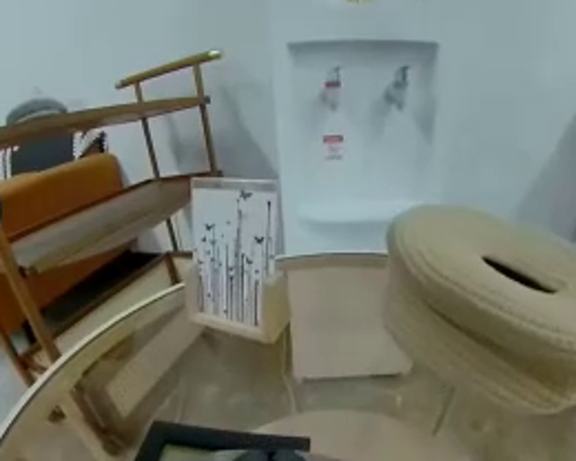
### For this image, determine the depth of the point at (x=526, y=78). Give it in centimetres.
The camera is 75.8 centimetres from the point at (x=526, y=78).

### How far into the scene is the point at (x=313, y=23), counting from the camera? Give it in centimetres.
Somewhere near 49.6 centimetres.

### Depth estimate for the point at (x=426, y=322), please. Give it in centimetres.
24.6 centimetres, roughly.

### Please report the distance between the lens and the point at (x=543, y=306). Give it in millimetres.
That's 176 millimetres.

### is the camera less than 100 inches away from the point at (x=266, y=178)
yes

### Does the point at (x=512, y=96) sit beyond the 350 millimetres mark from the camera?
yes

